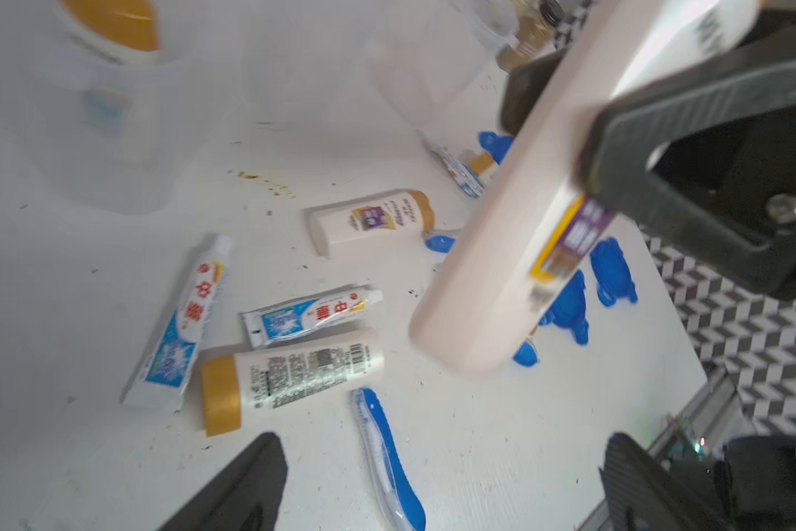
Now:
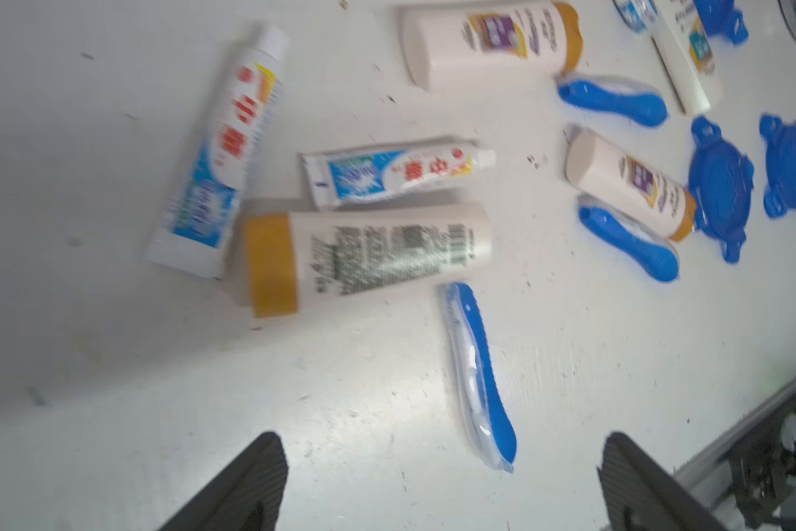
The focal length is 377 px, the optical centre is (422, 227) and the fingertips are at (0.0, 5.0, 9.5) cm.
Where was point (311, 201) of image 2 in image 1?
[249, 344]
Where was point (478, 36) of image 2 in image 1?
[360, 221]
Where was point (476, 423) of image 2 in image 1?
[390, 506]
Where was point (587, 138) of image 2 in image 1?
[446, 271]
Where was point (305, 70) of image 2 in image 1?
[243, 258]
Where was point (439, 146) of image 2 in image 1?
[341, 293]
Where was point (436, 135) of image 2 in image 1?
[338, 286]
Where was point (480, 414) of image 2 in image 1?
[391, 492]
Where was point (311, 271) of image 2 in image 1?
[250, 392]
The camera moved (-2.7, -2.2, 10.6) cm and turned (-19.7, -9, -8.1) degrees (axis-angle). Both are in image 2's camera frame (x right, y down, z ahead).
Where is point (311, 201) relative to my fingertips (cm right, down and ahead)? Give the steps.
Match in image 1: (249, 344)
Lens distortion: small, but non-square pixels can throw off triangulation
Depth by eye ≈ 19.1 cm
Right of the camera = (x - centre x) * depth / focal length = (311 - 422) * 19.1 / 377 = -5.6 cm
Down from the camera = (y - centre y) * depth / focal length = (201 - 227) * 19.1 / 377 = -1.3 cm
Offset = (right, down, depth) - fingertips = (-5.6, -1.3, 19.1) - (0.0, 5.0, 9.5) = (-5.6, -6.3, 9.6) cm
Would closing now pinch that exact spot? no
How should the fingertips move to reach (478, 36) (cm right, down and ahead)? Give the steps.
Match in image 1: (360, 221)
Lens distortion: small
With the camera's turn undone = (360, 221) rotated by (19.7, 9, 8.1) degrees = (429, 81)
Shift in x = 429 - 478 = -49 px
Pixels from centre = 429 - 422 = 7 px
Depth = (focal length * move right - pixels from centre * move ahead) / shift = (377 * (-2.7) - 7 * 10.6) / (-49) = (-1017.9 - 74.2) / (-49) = -1092.1 / (-49) = 22.3 cm
Right of the camera ≈ 3.3 cm
Down from the camera ≈ -10.6 cm
Offset = (right, down, depth) - fingertips = (3.3, -10.6, 22.3) - (0.0, 5.0, 9.5) = (3.3, -15.6, 12.8) cm
Would closing now pinch that exact spot? no
